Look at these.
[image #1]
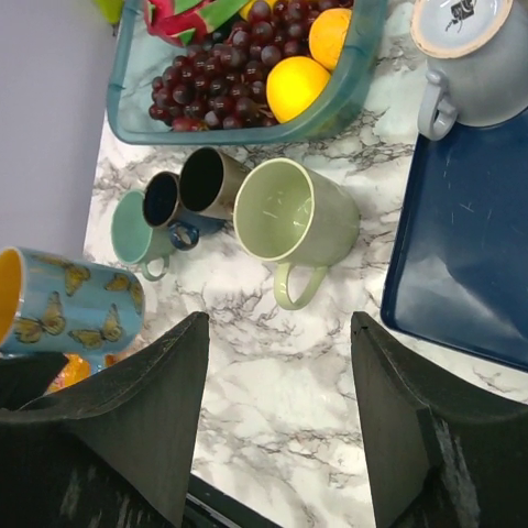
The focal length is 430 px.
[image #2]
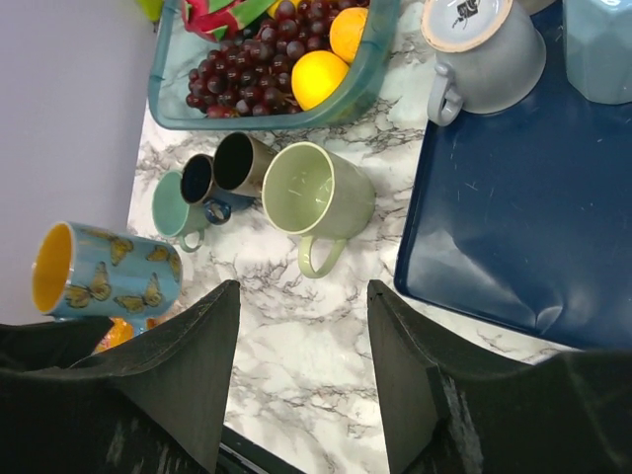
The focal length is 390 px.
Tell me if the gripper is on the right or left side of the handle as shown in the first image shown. Left.
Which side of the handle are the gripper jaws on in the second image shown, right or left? Left.
